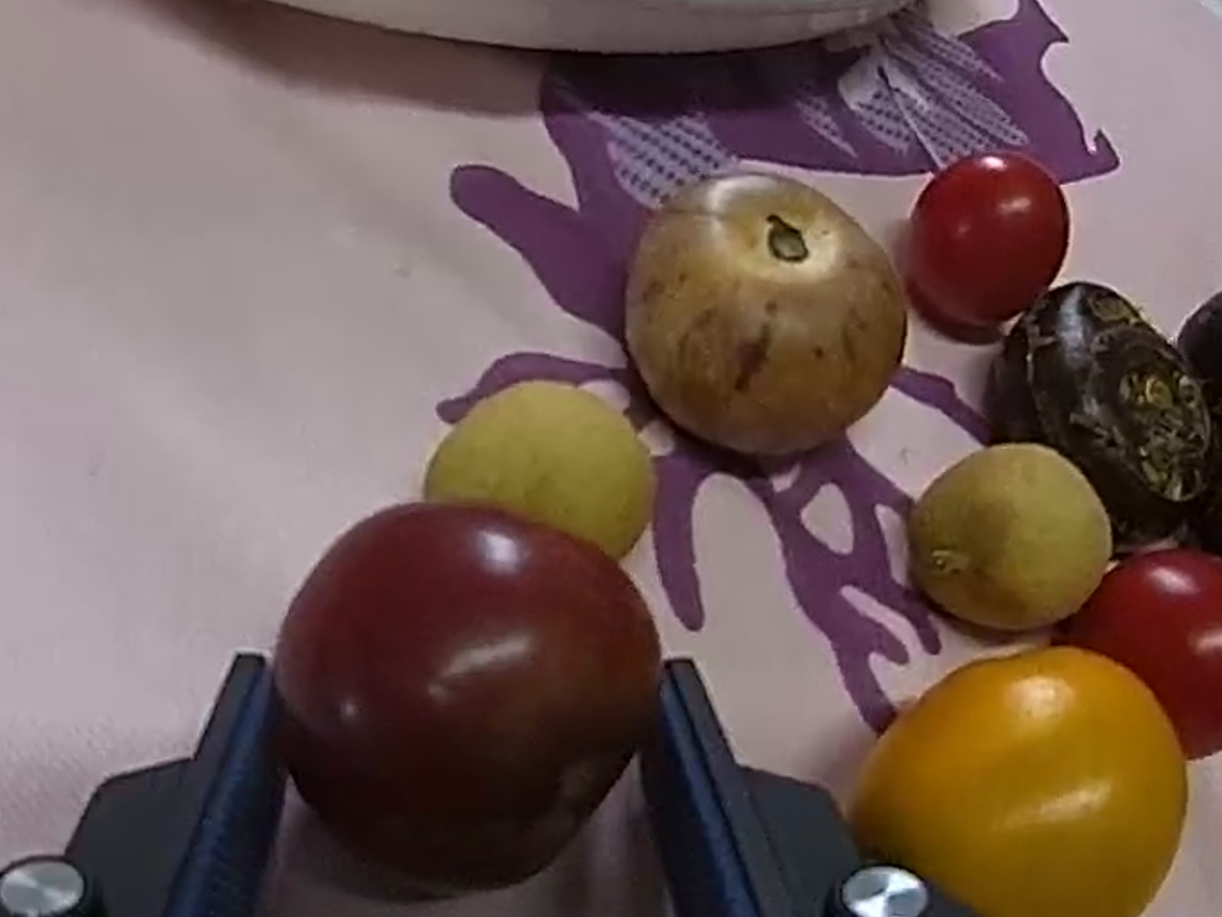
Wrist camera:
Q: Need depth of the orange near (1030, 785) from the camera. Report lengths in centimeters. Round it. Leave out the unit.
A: 10
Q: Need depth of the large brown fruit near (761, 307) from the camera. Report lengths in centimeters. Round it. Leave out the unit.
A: 14
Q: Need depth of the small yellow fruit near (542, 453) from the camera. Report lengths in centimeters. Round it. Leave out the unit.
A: 13
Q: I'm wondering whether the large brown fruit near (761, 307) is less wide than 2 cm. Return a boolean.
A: False
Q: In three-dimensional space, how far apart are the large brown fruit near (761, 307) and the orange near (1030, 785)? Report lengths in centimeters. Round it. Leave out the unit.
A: 7
